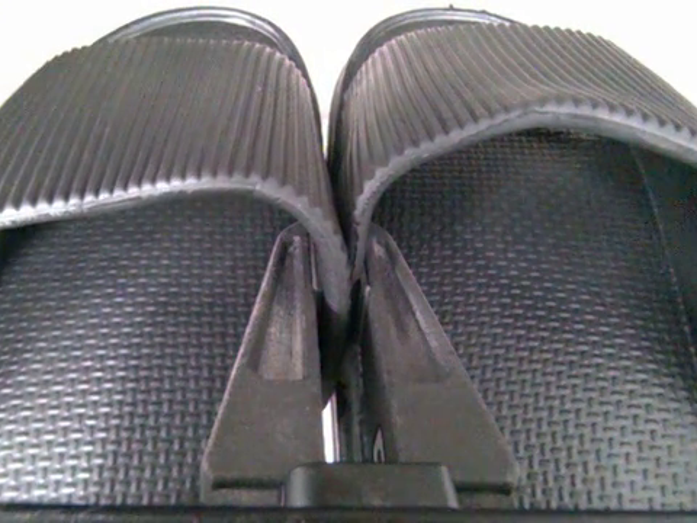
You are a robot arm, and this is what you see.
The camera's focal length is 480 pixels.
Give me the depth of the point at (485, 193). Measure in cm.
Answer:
Approx. 17.6 centimetres
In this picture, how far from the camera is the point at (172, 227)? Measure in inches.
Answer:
Approx. 6.2 inches
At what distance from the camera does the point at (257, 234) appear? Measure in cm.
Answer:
Approx. 15.7 centimetres
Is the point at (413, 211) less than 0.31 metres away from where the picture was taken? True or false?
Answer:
True
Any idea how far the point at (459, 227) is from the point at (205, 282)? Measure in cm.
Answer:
Approx. 9.0 centimetres
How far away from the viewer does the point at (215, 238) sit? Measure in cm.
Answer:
Approx. 16.0 centimetres
